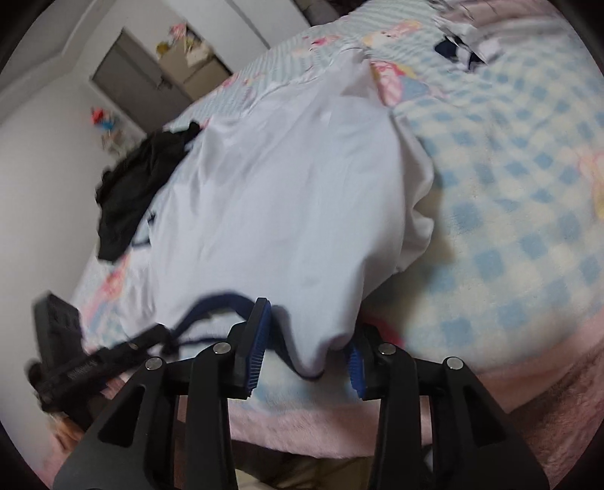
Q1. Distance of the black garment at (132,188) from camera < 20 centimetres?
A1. no

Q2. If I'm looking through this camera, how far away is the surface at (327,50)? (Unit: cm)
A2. About 46 centimetres.

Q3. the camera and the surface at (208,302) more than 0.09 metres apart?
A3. yes

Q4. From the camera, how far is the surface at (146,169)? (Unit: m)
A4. Depth: 0.47 metres.

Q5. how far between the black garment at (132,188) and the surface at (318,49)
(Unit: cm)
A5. Somewhere around 65 centimetres.

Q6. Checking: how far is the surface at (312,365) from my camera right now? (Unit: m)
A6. It's 0.10 metres away.

